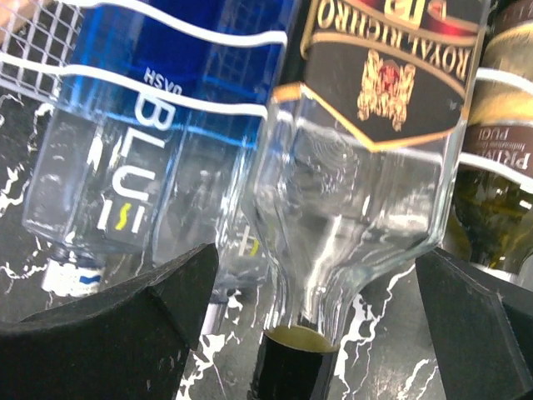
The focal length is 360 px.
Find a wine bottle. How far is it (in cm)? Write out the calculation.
Location: (355, 162)
Edges: (259, 147), (452, 185)
Apparent size = √((452 - 259)² + (185 - 147)²) = 197 px
True size ≈ 6.4 cm
Distance = focal length × true size / apparent size = 360 × 6.4 / 197 = 11.7 cm
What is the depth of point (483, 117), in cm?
20.8
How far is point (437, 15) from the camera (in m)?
0.110
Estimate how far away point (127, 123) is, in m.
0.226
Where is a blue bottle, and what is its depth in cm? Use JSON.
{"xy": [124, 141], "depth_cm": 22.7}
